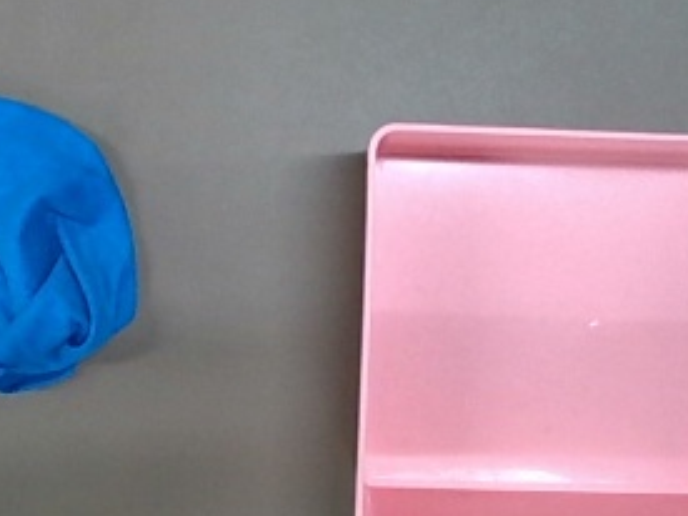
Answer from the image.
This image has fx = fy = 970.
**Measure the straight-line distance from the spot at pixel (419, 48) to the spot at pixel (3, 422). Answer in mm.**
365 mm

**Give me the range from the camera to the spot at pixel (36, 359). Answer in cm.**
59.2 cm

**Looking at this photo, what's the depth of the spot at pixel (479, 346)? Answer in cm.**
64.0 cm

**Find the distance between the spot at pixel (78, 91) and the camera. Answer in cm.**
61.5 cm

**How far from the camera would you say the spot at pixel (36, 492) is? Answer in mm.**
633 mm

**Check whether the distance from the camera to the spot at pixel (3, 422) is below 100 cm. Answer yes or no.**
Yes

